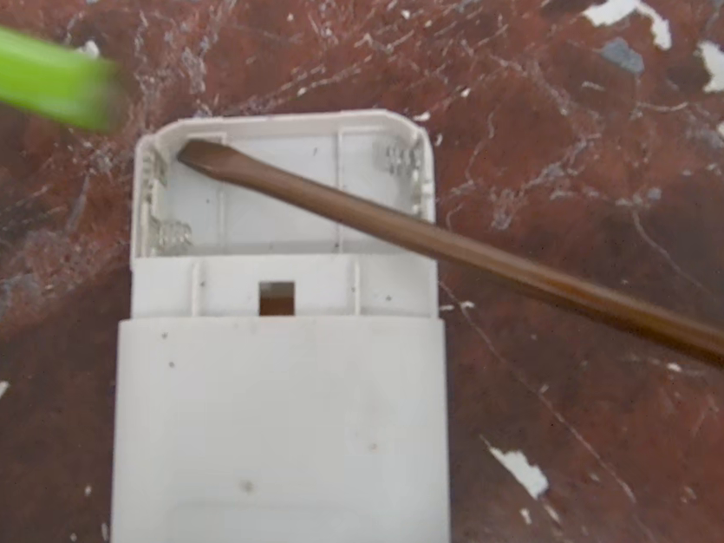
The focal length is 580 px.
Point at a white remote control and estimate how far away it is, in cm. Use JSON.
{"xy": [281, 437], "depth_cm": 8.8}
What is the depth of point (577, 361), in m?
0.107
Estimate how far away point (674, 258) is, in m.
0.109
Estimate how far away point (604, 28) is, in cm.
11.6
